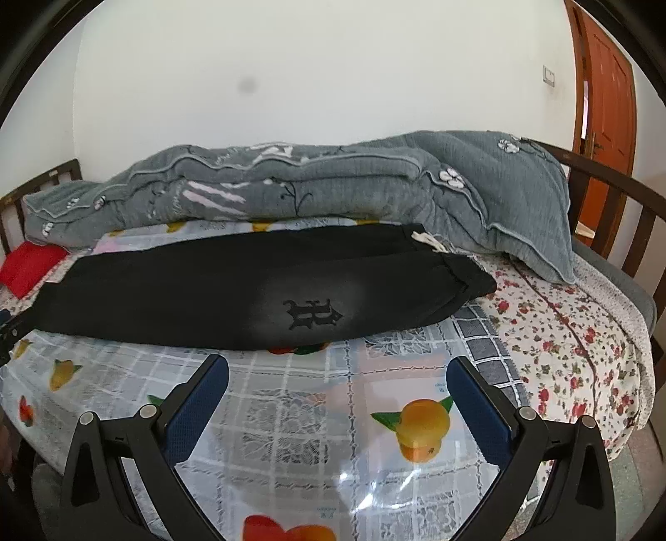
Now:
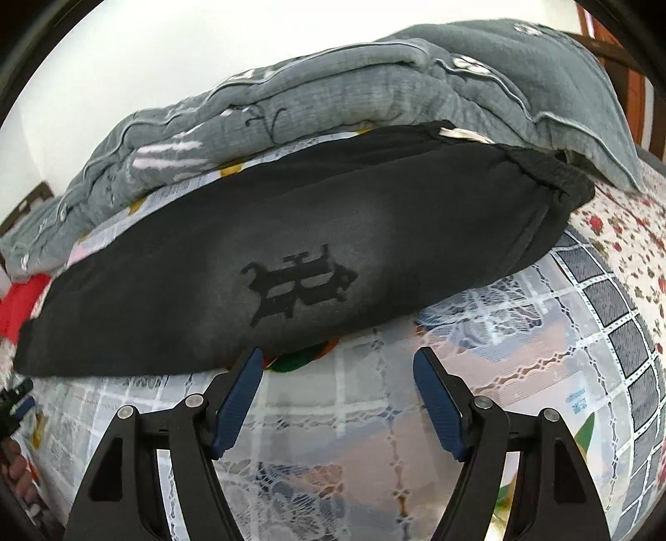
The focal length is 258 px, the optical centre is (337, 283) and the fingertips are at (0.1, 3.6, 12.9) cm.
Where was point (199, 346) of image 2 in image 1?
[256, 335]
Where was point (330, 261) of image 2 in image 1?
[330, 307]
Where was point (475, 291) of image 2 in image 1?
[399, 332]
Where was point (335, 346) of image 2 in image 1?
[327, 346]
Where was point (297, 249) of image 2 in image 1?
[313, 298]
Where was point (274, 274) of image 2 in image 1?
[301, 308]
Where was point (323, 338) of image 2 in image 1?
[322, 341]
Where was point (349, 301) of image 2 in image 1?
[338, 326]
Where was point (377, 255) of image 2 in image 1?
[354, 309]
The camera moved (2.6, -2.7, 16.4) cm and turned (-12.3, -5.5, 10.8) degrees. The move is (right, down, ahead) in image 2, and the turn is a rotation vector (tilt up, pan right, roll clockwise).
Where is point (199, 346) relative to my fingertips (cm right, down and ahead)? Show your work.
In image 1: (256, 335)
Lens distortion: too large to triangulate
Depth ≈ 14.1 cm
Right of the camera ≈ -8.7 cm
Down from the camera ≈ 4.0 cm
From the fingertips = (right, down, depth) − fingertips = (-8.7, 4.0, 14.1) − (0.1, 3.6, 12.9) = (-8.8, 0.4, 1.2) cm
Is that point where the fingertips would close? no
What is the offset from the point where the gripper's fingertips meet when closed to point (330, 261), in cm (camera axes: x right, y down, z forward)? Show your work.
In image 1: (330, 307)
Lens distortion: small
Without the rotation = (330, 307) rotated by (12.3, 5.5, -10.8) degrees = (354, 250)
Parallax in x = 354 − 330 = 24 px
Pixels from centre = 354 − 337 = 17 px
Depth = (focal length × move right − pixels from centre × move ahead) / parallax = (258 × 2.6 − 17 × 16.4) / 24 = (670.8 − 278.8) / 24 = 392 / 24 = 16.3 cm
Right of the camera = (x − centre x) × depth / focal length = (330 − 337) × 16.3 / 258 = -0.4 cm
Down from the camera = (y − centre y) × depth / focal length = (261 − 283) × 16.3 / 258 = -1.4 cm
From the fingertips = (right, down, depth) − fingertips = (-0.4, -1.4, 16.3) − (0.1, 3.6, 12.9) = (-0.5, -5.0, 3.4) cm
Is that point where the fingertips would close? no
